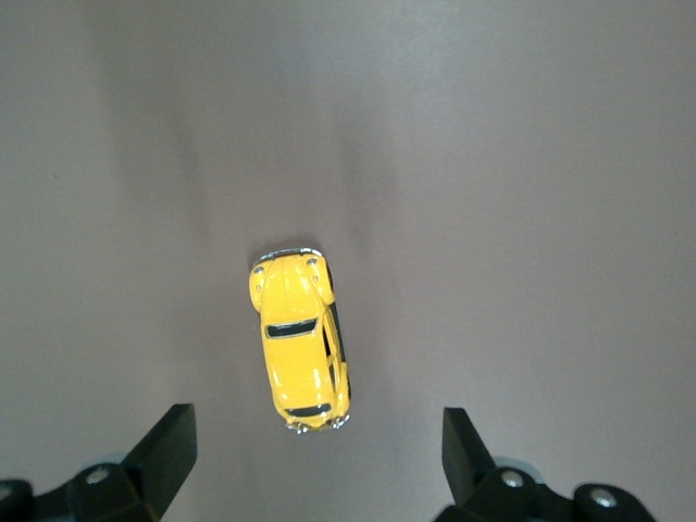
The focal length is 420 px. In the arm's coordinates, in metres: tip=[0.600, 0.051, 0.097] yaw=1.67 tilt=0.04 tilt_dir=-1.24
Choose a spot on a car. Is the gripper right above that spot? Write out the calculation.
Car: pixel (301, 338)
Going straight down, the gripper lands at: (335, 350)
Gap right in the image ≈ -0.018 m
Gap up in the image ≈ 0.011 m
Image right, in the arm's axes = (cos(yaw), sin(yaw)) = (cos(1.67), sin(1.67)) = (-0.099, 0.995)
Image up, in the arm's axes = (-sin(yaw), cos(yaw)) = (-0.995, -0.099)
Move = gap right · image right + gap up · image up = -0.018 · (-0.099, 0.995) + 0.011 · (-0.995, -0.099) = (-0.009, -0.019) m
Goal = tip + move = (0.600, 0.051) + (-0.009, -0.019) = (0.591, 0.032) m
Length of the move = √((-0.009)² + (-0.019)²) = 0.021 m
Lined up (within 0.02 m)? 0.021 ≥ 0.02, so no
